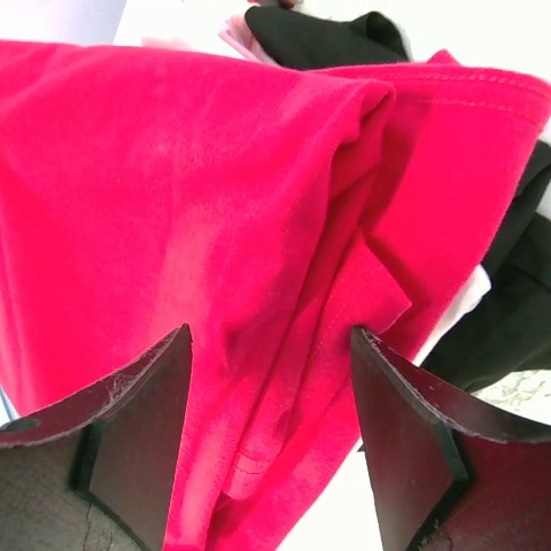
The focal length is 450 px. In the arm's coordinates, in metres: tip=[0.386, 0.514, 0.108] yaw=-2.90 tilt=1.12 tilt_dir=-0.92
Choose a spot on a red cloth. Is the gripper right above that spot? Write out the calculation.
Red cloth: pixel (271, 207)
Spot straight below the gripper: (269, 339)
Offset right in the picture ≈ 0.014 m
Offset up in the picture ≈ 0.039 m
Picture right, in the arm's axes = (cos(yaw), sin(yaw)) = (cos(-2.90), sin(-2.90)) = (-0.971, -0.239)
Picture up, in the arm's axes = (-sin(yaw), cos(yaw)) = (0.239, -0.971)
Move = offset right × picture right + offset up × picture up = 0.014 × (-0.971, -0.239) + 0.039 × (0.239, -0.971) = (-0.004, -0.041) m
Target = tip + move = (0.386, 0.514) + (-0.004, -0.041) = (0.382, 0.473) m
Distance to move = √((-0.004)² + (-0.041)²) = 0.041 m
Lined up (within 0.02 m)? 0.041 ≥ 0.02, so no
